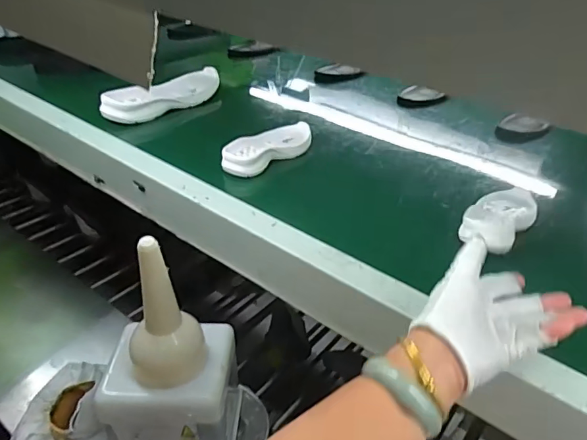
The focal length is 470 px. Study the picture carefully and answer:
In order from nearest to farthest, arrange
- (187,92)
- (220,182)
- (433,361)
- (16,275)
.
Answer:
(433,361)
(220,182)
(187,92)
(16,275)

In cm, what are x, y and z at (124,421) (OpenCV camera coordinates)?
(-20.4, 24.7, 59.1)

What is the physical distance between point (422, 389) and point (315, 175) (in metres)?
0.46

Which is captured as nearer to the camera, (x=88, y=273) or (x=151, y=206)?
(x=151, y=206)

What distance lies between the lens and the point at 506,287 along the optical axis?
0.41 metres

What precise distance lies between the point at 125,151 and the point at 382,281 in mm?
476

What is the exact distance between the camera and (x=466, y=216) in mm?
545

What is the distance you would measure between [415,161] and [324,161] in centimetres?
14.8

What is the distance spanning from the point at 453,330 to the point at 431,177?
1.338 ft

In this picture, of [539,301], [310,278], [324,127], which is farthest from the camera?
[324,127]

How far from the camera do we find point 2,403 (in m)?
1.38

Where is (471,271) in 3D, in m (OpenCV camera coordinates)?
(0.144, 0.042, 0.365)

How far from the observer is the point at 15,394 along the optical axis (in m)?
1.42

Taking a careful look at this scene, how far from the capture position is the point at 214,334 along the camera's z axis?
2.084 feet

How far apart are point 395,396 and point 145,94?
77.3cm

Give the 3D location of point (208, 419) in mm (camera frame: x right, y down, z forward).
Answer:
(-104, 250, 592)

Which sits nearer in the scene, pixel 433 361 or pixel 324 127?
pixel 433 361

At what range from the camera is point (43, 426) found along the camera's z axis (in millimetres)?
700

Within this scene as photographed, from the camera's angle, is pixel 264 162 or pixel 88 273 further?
pixel 88 273

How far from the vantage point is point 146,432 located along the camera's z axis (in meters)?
0.61

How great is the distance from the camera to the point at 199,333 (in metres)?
0.62

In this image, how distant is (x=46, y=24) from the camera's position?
48.6 centimetres

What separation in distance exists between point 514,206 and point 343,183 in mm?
248
